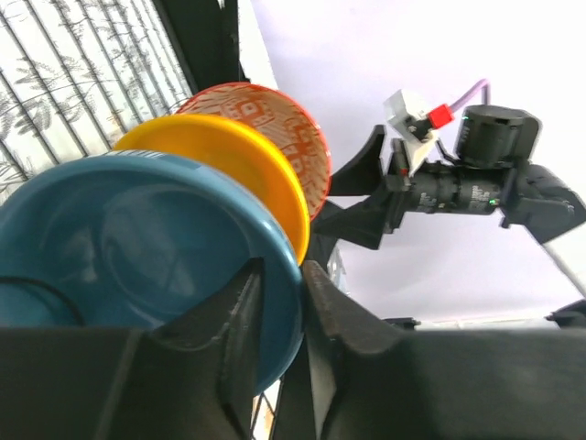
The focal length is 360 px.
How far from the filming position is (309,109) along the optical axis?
2.226 feet

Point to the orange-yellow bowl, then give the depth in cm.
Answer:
[229, 151], 17.2 cm

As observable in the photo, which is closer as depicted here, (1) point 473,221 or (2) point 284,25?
(2) point 284,25

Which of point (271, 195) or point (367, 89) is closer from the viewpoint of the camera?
point (271, 195)

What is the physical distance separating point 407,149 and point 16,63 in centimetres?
33.4

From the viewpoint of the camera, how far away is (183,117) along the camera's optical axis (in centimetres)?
16.4

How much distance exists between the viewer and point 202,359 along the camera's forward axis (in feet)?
0.156

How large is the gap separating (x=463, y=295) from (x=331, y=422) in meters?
0.887

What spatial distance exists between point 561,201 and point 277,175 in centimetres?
35.3

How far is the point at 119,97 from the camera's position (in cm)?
23.8

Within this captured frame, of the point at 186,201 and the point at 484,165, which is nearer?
the point at 186,201

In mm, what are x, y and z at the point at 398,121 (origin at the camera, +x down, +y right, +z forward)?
(-98, 109, 344)

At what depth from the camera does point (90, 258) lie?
0.160 metres

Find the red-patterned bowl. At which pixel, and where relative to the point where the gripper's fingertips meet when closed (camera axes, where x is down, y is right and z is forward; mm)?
(288, 129), offset (-86, 4, 112)

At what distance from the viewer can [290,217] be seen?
179mm

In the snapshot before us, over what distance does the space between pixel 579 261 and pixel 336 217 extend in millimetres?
286

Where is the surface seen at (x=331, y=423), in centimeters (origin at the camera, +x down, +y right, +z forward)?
(3.9, 0.9, 7.0)

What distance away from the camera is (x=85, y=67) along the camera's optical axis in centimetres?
21.5

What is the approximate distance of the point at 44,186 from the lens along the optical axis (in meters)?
0.117
